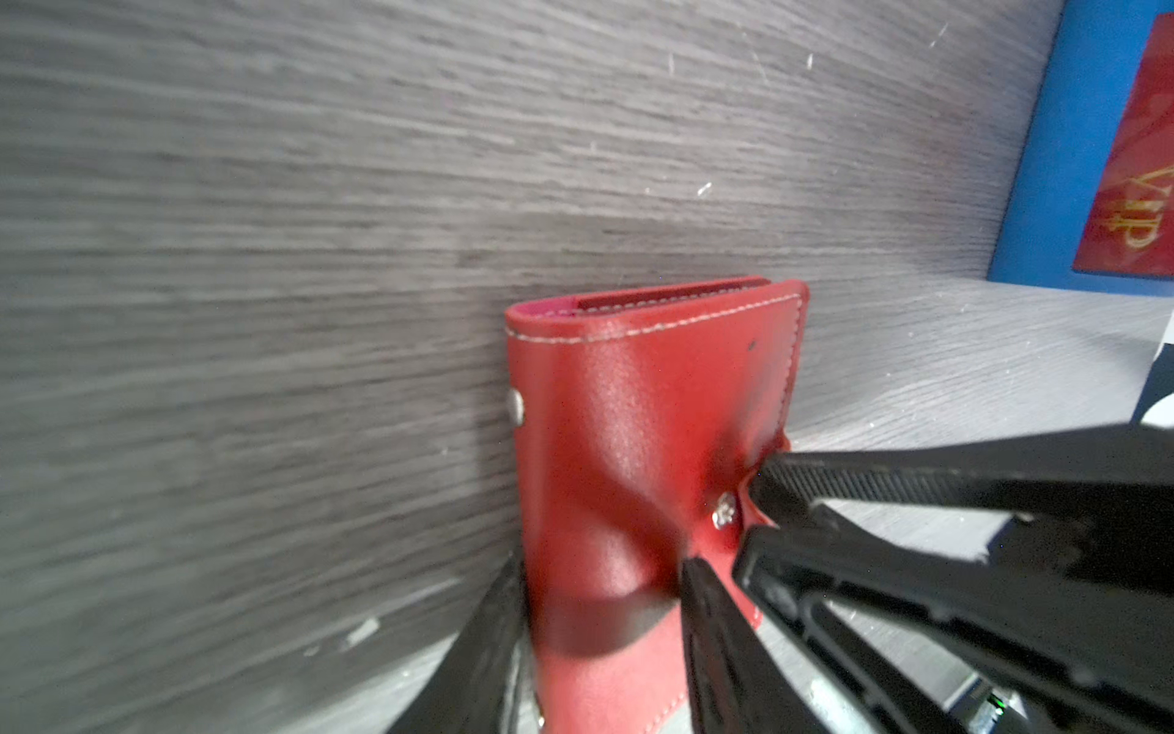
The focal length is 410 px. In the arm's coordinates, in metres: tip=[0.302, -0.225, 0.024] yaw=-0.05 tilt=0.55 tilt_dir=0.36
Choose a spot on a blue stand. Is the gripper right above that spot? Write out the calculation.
Blue stand: at (1041, 159)
Spot straight below the gripper: (591, 589)
Gap right in the image ≈ 0.200 m
Gap up in the image ≈ 0.102 m
Image right, in the arm's axes = (cos(yaw), sin(yaw)) = (cos(-0.05), sin(-0.05)) = (0.999, -0.050)
Image up, in the arm's axes = (-sin(yaw), cos(yaw)) = (0.050, 0.999)
Move = gap right × image right + gap up × image up = 0.200 × (0.999, -0.050) + 0.102 × (0.050, 0.999) = (0.205, 0.092) m
Goal = tip + move = (0.302, -0.225) + (0.205, 0.092) = (0.507, -0.133) m
Length of the move = √(0.205² + 0.092²) = 0.225 m
Lined up (within 0.02 m)? 0.225 ≥ 0.02, so no
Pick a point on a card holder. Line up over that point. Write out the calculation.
Card holder: at (636, 413)
Spot straight below the gripper: (591, 589)
Gap right in the image ≈ 0.000 m
Gap up in the image ≈ 0.047 m
Image right, in the arm's axes = (cos(yaw), sin(yaw)) = (cos(-0.05), sin(-0.05)) = (0.999, -0.050)
Image up, in the arm's axes = (-sin(yaw), cos(yaw)) = (0.050, 0.999)
Move = gap right × image right + gap up × image up = 0.000 × (0.999, -0.050) + 0.047 × (0.050, 0.999) = (0.002, 0.047) m
Goal = tip + move = (0.302, -0.225) + (0.002, 0.047) = (0.304, -0.178) m
Length of the move = √(0.002² + 0.047²) = 0.047 m
Lined up to begin with (within 0.02 m)? 0.047 ≥ 0.02, so no
